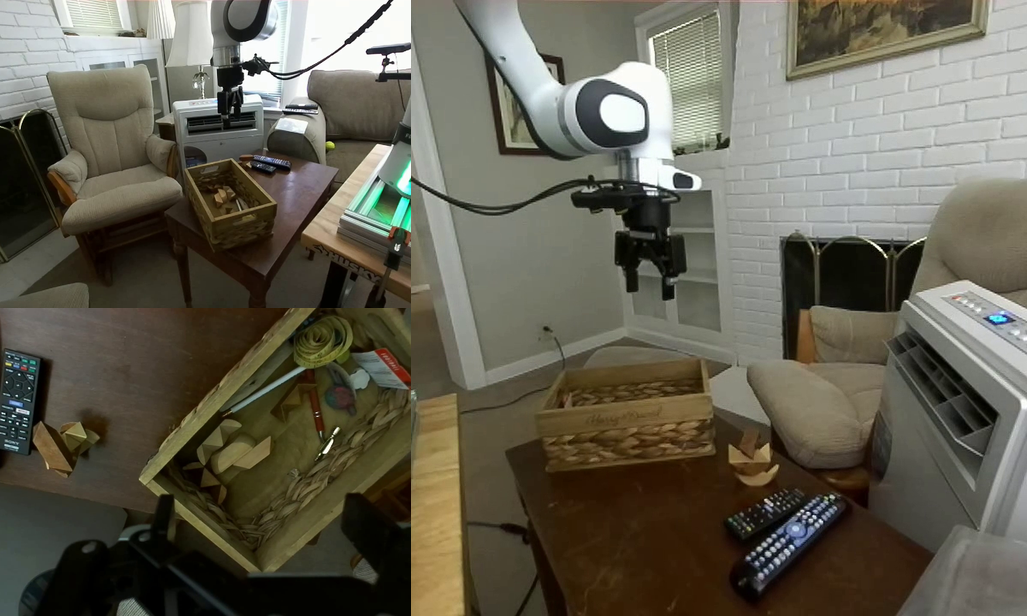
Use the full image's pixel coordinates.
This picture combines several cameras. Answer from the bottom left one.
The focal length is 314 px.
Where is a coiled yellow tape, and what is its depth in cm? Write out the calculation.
Location: (323, 342)
Endpoints: (310, 324), (333, 360)
Size in pixels = √((333 − 310)² + (360 − 324)²) = 43 px
Real size ≈ 4.9 cm
Distance = focal length × real size / size in pixels = 314 × 4.9 / 43 = 35.8 cm
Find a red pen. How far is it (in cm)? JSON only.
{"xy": [316, 408], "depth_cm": 42.4}
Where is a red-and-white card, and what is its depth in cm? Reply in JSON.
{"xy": [387, 368], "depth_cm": 35.7}
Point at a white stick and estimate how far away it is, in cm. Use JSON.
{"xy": [267, 389], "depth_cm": 40.2}
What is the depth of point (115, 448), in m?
0.446
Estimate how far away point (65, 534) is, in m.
0.693
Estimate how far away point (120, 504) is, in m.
0.474
